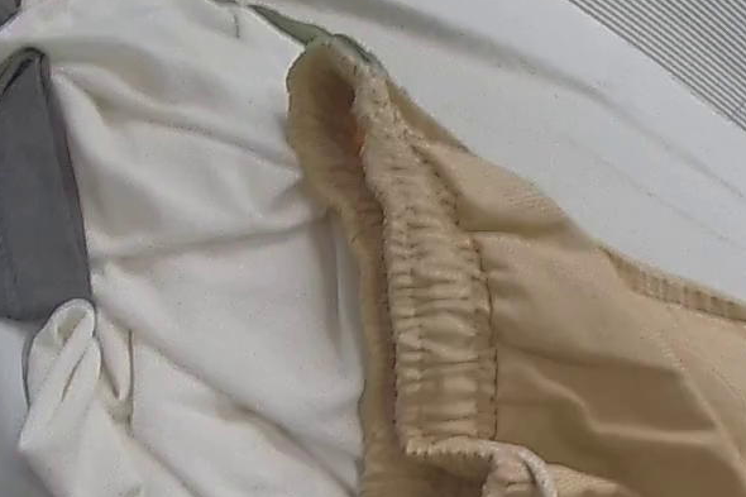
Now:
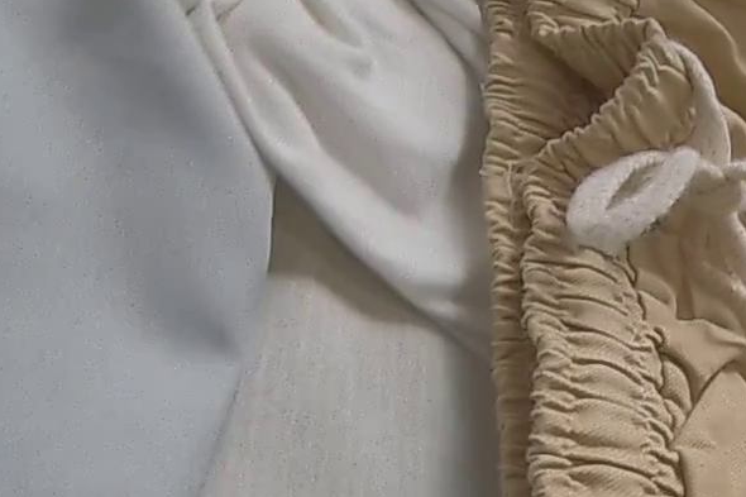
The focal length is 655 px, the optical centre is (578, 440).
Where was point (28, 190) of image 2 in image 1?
out of view
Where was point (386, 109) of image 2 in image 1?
out of view
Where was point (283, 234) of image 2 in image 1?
out of view
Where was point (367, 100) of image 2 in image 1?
out of view
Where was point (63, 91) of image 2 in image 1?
out of view
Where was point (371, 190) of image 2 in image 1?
out of view
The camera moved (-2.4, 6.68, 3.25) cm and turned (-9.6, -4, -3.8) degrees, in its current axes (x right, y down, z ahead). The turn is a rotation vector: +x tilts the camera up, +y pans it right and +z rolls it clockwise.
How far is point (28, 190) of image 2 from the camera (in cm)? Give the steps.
Same point in image 1: out of view, so can't triangulate
Estimated depth: about 7.4 cm
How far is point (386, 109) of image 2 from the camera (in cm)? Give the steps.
Same point in image 1: out of view, so can't triangulate
Estimated depth: about 11.6 cm
